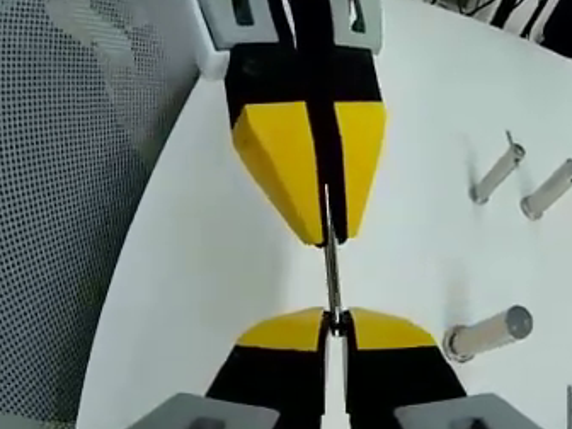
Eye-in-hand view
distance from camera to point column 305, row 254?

23.3 centimetres

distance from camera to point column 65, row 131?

19.5 centimetres

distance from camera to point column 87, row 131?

21.4 centimetres

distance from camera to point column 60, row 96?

18.7 centimetres

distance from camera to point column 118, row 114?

23.9 centimetres

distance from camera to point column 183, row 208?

23.7 centimetres

